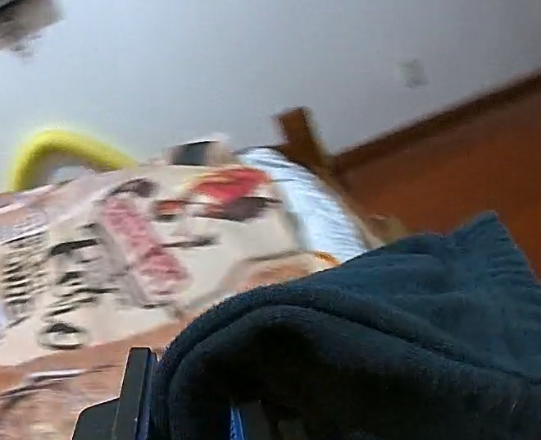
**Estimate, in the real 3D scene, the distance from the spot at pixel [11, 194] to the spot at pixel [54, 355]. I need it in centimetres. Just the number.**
50.1

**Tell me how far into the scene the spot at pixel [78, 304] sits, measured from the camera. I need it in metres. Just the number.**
0.537

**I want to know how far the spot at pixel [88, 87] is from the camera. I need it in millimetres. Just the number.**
1471

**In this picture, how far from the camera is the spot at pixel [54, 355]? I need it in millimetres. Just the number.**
461

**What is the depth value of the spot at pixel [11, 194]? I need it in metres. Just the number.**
0.847

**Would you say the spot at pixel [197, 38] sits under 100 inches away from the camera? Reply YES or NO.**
YES

